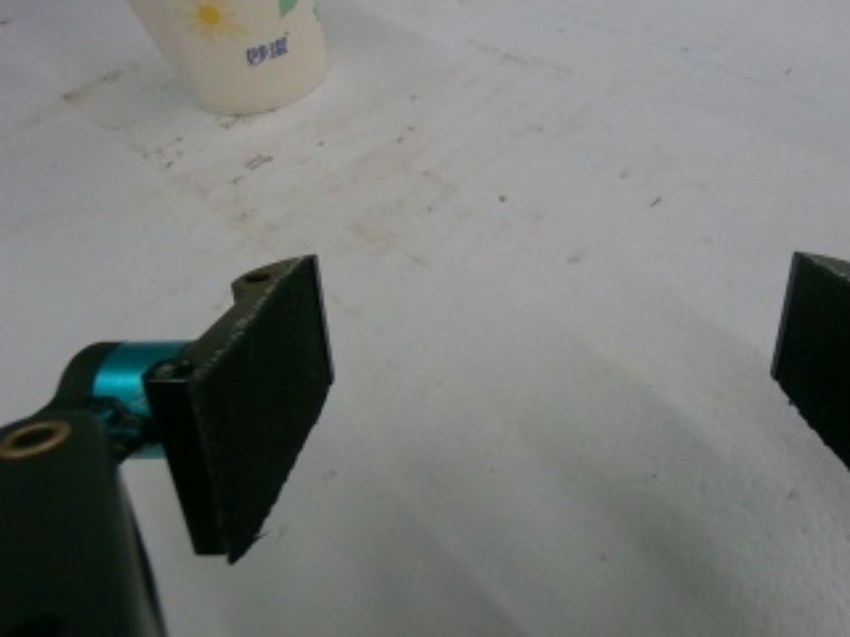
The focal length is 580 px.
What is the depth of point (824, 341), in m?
0.092
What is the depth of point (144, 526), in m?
0.116
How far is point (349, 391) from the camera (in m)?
0.135
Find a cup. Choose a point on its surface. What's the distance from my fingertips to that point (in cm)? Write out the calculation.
Where the fingertips would meet: at (552, 351), depth: about 11.2 cm
Cup: at (243, 49), depth: about 18.7 cm
Ahead = object depth - fingertip depth = 18.7 - 11.2 = 7.5 cm
Right of the fingertips: about -9.5 cm
Down from the fingertips: about -9.4 cm
Straight-line distance = sqrt(ahead^2 + right^2 + down^2) = sqrt(7.5^2 + (-9.5)^2 + (-9.4)^2) = 15.3 cm
